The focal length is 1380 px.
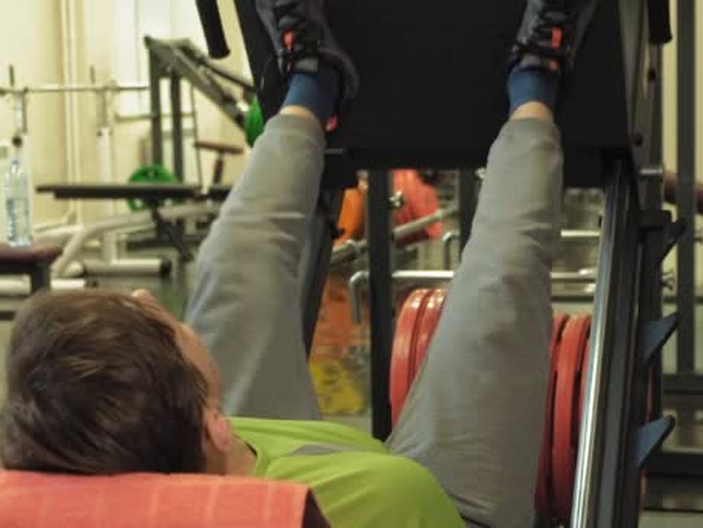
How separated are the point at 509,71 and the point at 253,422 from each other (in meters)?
0.94

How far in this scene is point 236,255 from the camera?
1.94 meters

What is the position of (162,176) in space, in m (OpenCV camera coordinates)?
(-1.04, -0.48, 7.58)

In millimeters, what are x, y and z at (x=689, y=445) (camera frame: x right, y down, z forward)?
(872, 467, 3555)

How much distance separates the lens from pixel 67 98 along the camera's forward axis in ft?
25.6

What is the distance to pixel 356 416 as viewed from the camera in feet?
12.9

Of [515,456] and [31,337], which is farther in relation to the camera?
[515,456]

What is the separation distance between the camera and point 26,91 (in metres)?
6.15

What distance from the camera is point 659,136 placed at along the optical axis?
3168mm

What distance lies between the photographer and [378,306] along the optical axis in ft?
11.7

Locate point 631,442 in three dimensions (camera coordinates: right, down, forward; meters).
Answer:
(0.43, 0.27, 2.11)

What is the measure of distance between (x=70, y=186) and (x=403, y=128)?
14.1ft

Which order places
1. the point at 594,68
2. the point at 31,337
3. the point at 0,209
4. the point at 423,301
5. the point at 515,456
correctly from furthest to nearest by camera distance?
the point at 0,209
the point at 423,301
the point at 594,68
the point at 515,456
the point at 31,337

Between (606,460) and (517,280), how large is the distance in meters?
0.38

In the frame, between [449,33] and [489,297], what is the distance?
77 cm

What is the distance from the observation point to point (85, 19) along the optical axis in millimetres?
7796

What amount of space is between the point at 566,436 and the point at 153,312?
1443mm

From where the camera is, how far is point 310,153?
6.98ft

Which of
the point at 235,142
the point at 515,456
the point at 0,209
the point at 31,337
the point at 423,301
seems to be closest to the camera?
the point at 31,337

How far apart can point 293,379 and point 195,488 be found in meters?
0.85

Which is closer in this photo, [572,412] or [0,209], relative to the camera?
[572,412]

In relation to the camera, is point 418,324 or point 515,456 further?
point 418,324

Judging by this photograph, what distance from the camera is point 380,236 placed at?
12.2 feet
